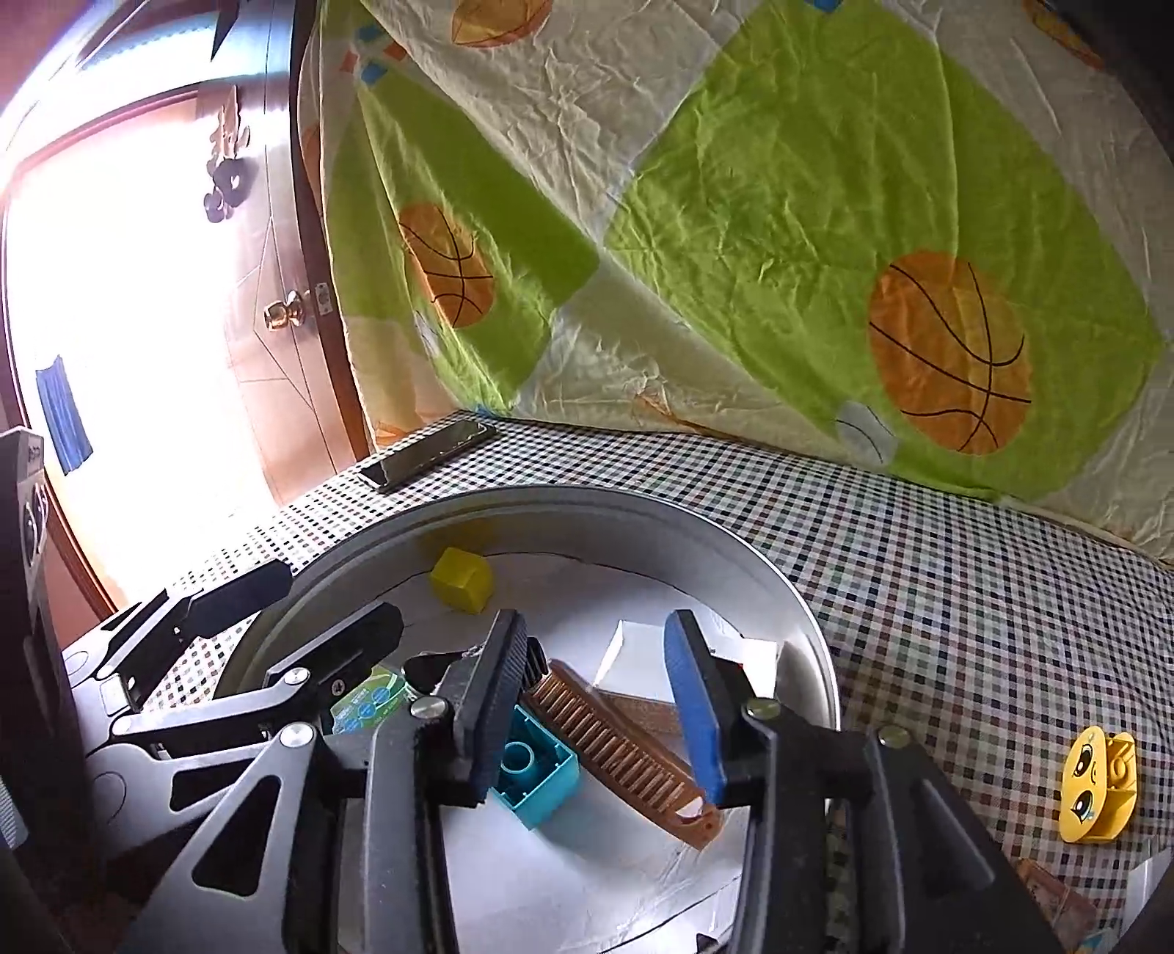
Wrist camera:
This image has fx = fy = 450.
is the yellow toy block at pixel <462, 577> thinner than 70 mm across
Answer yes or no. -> Yes
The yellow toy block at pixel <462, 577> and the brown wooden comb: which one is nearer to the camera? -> The brown wooden comb
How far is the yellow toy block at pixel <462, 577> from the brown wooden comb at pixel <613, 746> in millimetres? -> ~131 mm
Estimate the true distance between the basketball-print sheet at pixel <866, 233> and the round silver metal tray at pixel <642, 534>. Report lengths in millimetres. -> ~275 mm
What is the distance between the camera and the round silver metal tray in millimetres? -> ~256 mm
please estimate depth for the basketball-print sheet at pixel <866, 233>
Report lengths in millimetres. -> ~240 mm
